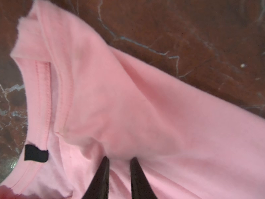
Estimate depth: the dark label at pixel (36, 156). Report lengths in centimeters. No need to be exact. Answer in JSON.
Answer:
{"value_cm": 11}
